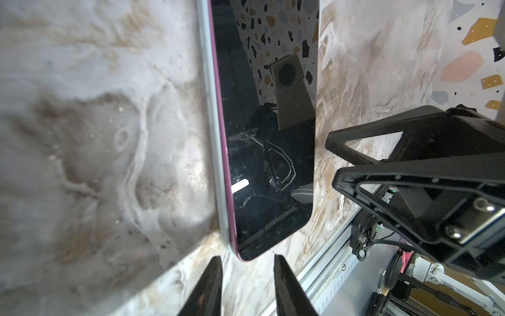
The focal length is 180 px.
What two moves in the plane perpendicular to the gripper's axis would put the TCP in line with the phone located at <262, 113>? Right: 9 millimetres, up: 67 millimetres.
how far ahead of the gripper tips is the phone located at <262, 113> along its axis 43 millimetres.
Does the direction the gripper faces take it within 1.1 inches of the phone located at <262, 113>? No.
